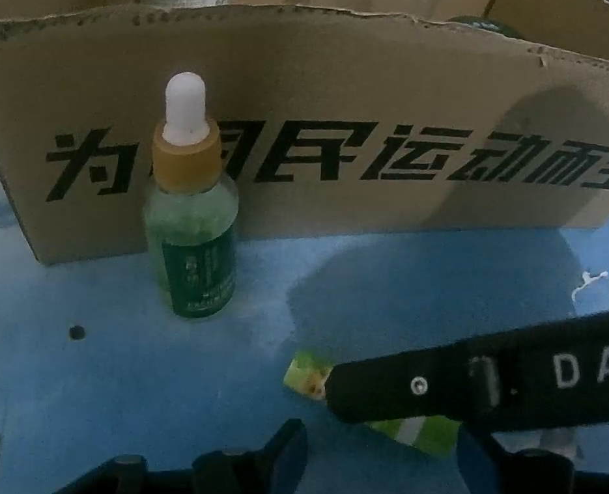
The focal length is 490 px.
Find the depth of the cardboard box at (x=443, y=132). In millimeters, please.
177 millimeters

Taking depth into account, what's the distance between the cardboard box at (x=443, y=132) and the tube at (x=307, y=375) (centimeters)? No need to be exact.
11 centimeters

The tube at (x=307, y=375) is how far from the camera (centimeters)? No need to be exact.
18 centimeters

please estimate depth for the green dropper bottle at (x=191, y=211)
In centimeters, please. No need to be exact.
15 centimeters

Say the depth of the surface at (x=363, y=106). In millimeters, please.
160 millimeters

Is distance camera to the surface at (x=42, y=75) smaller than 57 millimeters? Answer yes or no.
No

